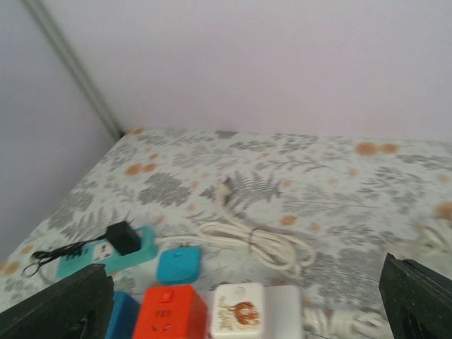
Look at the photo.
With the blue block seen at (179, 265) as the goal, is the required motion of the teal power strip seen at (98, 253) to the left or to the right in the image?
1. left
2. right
2
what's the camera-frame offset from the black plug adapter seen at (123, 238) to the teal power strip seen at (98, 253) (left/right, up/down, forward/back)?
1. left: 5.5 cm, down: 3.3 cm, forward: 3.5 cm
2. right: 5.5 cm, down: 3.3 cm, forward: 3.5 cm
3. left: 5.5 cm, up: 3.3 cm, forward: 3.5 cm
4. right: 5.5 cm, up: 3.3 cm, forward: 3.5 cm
1
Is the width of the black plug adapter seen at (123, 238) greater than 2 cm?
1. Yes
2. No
1
